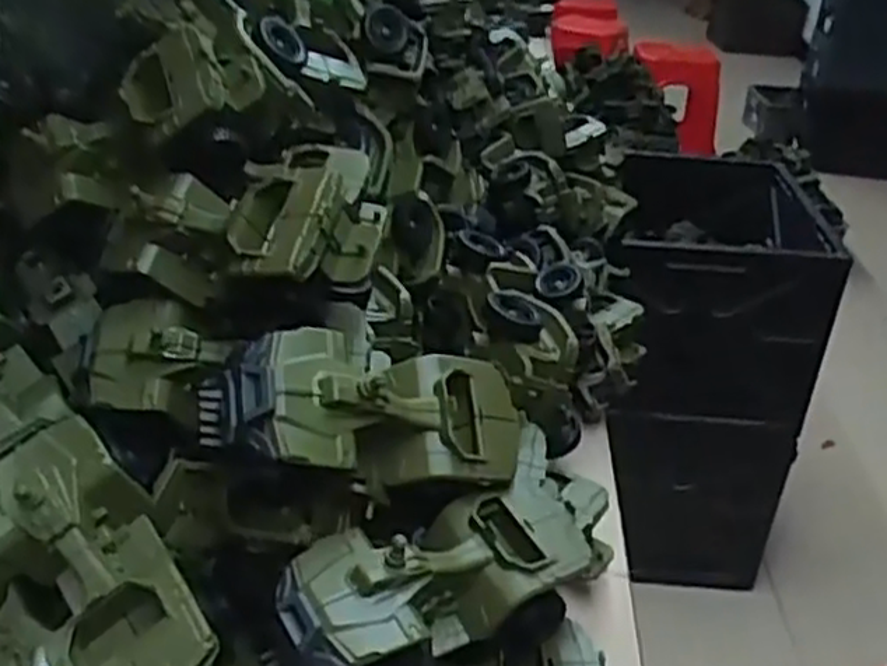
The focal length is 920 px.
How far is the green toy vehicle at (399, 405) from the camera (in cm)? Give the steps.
Edges: (200, 385), (519, 450)
True size ≈ 18.9 cm
Size in the image = √((519 - 200)² + (450 - 385)²) = 326 px
Depth = focal length · true size / size in the image = 920 · 18.9 / 326 = 53.3 cm
